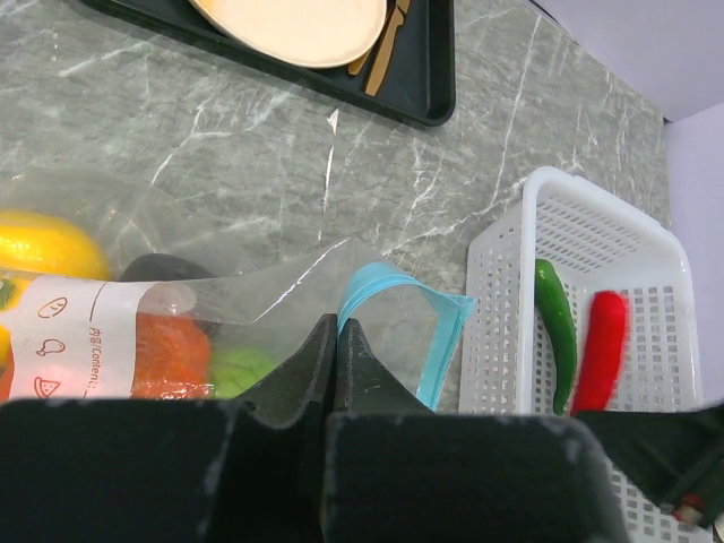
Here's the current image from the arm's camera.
Q1. Is the surface at (571, 410) in excess of 50 cm from the lens? Answer in JSON.
A1. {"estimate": false}

Q2. How far is the surface at (696, 453) from me, looking through this camera in cm? Answer in JSON.
A2. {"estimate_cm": 28.5}

Q3. What distance separates the surface at (658, 217) from the surface at (304, 129) in cm? Answer in JSON.
A3. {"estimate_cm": 59.5}

Q4. Tell me how far into the scene the surface at (635, 37) sits, measured from the camera. Measure in cm. Answer in JSON.
A4. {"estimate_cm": 62.2}

Q5. How far away does the surface at (308, 95) sit from the point where this was shot in cm? Answer in JSON.
A5. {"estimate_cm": 37.4}

Q6. What's the z-distance of the surface at (658, 217) from the camera in cm? Answer in JSON.
A6. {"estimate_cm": 67.6}

